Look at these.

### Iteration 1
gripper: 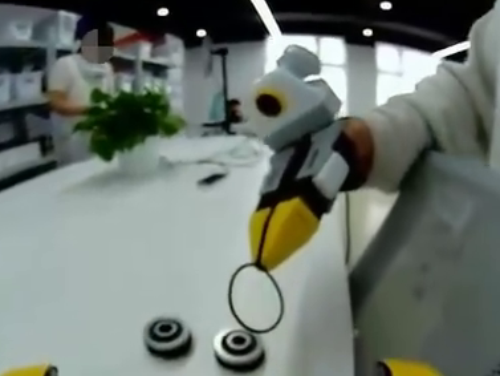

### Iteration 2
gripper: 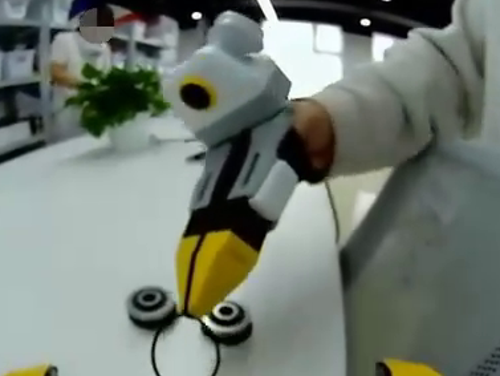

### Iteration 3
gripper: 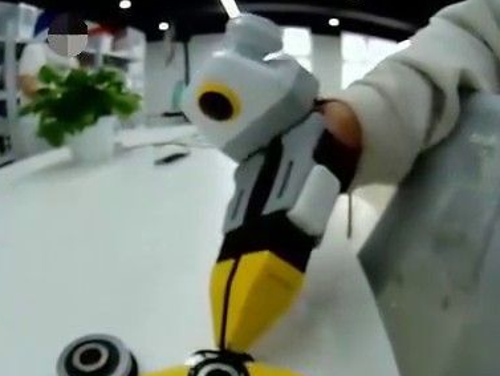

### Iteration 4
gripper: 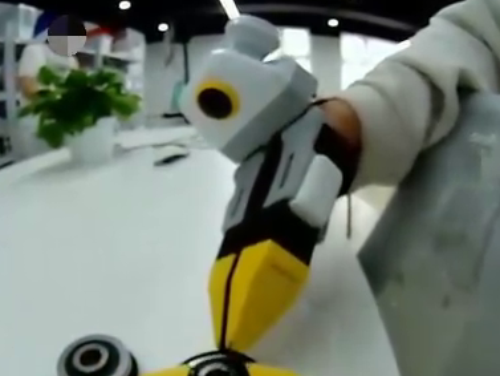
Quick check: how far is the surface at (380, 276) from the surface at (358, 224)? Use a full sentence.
The Euclidean distance from the surface at (380, 276) to the surface at (358, 224) measures 87 millimetres.
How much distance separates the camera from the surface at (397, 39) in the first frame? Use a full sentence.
In camera coordinates, the surface at (397, 39) in the first frame has a depth of 4372 millimetres.
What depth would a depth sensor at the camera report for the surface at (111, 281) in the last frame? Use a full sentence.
In camera coordinates, the surface at (111, 281) in the last frame has a depth of 201 millimetres.
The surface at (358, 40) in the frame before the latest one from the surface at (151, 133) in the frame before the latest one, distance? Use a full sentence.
In the real scene, the surface at (358, 40) in the frame before the latest one and the surface at (151, 133) in the frame before the latest one are separated by 4945 millimetres, point to point.
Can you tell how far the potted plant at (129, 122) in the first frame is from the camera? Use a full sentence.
The distance between the camera and the potted plant at (129, 122) in the first frame comes out to 790 millimetres.
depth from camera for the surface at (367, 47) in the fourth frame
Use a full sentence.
From where the picture was taken, the surface at (367, 47) in the fourth frame is about 4657 millimetres away.
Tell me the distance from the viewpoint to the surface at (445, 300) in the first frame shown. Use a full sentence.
Measured from the camera, the surface at (445, 300) in the first frame shown is 197 millimetres away.
